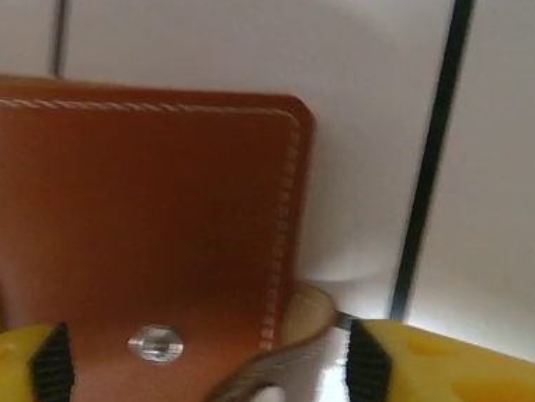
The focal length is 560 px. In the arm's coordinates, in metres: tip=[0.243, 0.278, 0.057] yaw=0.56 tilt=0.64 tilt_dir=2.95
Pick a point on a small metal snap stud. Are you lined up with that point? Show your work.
Small metal snap stud: at (157, 343)
Where the gripper would land if lowered vertically: (259, 311)
Gap right in the image ≈ -0.018 m
Gap up in the image ≈ -0.006 m
Image right, in the arm's axes = (cos(yaw), sin(yaw)) = (cos(0.56), sin(0.56)) = (0.847, 0.531)
Image up, in the arm's axes = (-sin(yaw), cos(yaw)) = (-0.531, 0.847)
Move = gap right × image right + gap up × image up = -0.018 × (0.847, 0.531) + (-0.006) × (-0.531, 0.847) = (-0.012, -0.015) m
Goal = tip + move = (0.243, 0.278) + (-0.012, -0.015) = (0.231, 0.263) m
Distance to move = √((-0.012)² + (-0.015)²) = 0.019 m
Lined up (within 0.02 m)? 0.019 < 0.02, so yes
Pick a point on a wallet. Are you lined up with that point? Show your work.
Wallet: at (129, 214)
Where the gripper would land if lowered vertically: (259, 311)
Gap right in the image ≈ -0.017 m
Gap up in the image ≈ 0.021 m
Image right, in the arm's axes = (cos(yaw), sin(yaw)) = (cos(0.56), sin(0.56)) = (0.847, 0.531)
Image up, in the arm's axes = (-sin(yaw), cos(yaw)) = (-0.531, 0.847)
Move = gap right × image right + gap up × image up = -0.017 × (0.847, 0.531) + 0.021 × (-0.531, 0.847) = (-0.026, 0.009) m
Goal = tip + move = (0.243, 0.278) + (-0.026, 0.009) = (0.217, 0.287) m
Distance to move = √((-0.026)² + 0.009²) = 0.028 m
Lined up (within 0.02 m)? 0.028 ≥ 0.02, so no
